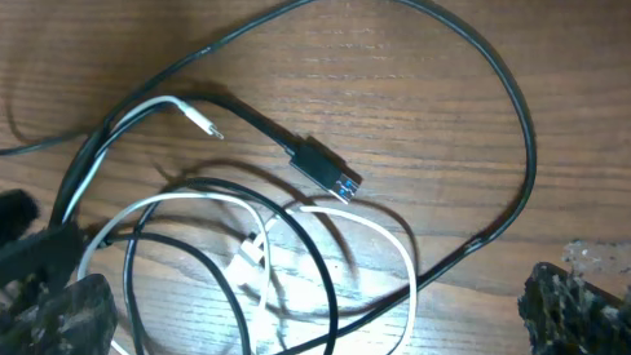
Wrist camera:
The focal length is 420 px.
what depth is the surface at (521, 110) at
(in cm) roughly 21.1 centimetres
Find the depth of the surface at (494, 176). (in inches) roughly 8.6 inches
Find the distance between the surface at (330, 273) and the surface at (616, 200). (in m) roughly 0.151 metres
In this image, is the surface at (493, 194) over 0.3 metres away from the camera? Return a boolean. false
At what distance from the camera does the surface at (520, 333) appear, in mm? roughly 230 millimetres
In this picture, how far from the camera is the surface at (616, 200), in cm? roughly 21.0 centimetres
